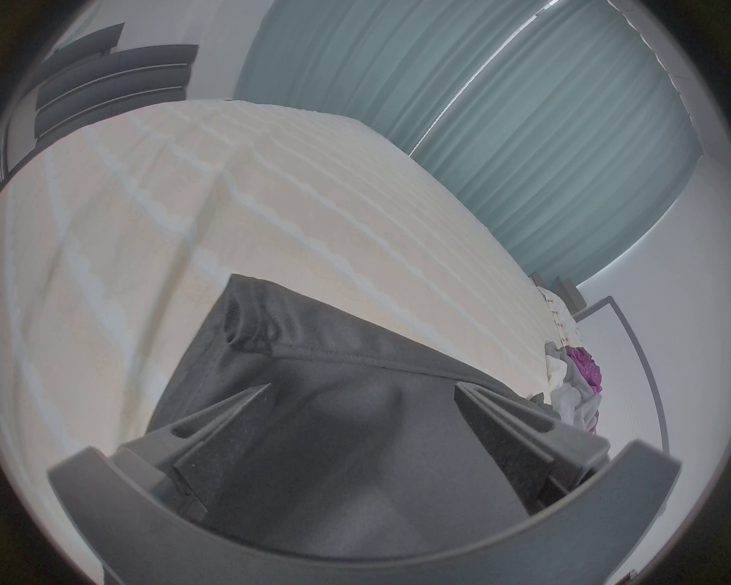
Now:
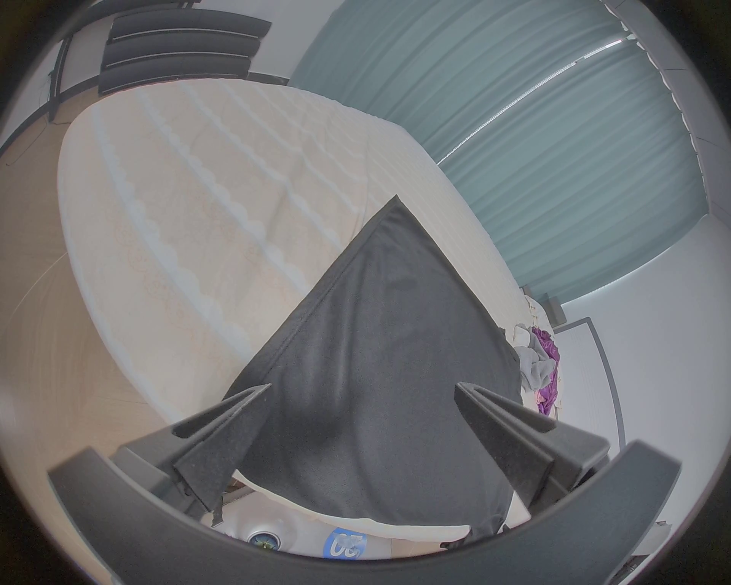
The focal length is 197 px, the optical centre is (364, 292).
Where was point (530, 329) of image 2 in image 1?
[564, 352]
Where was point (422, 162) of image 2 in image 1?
[385, 154]
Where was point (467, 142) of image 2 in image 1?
[438, 122]
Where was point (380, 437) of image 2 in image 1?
out of view
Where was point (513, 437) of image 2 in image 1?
on the gripper
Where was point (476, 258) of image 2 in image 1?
[484, 278]
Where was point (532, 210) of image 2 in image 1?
[529, 187]
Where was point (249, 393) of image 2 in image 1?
on the gripper
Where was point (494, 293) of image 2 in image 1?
[516, 323]
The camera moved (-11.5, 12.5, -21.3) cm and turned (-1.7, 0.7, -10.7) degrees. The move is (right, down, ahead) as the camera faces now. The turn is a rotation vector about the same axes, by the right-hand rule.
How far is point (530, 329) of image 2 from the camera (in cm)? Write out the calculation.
In image 1: (564, 352)
Lens distortion: too large to triangulate
Estimated depth ~ 64.0 cm
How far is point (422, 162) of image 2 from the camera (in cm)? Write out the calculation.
In image 1: (385, 154)
Lens distortion: too large to triangulate
Estimated depth ~ 76.7 cm
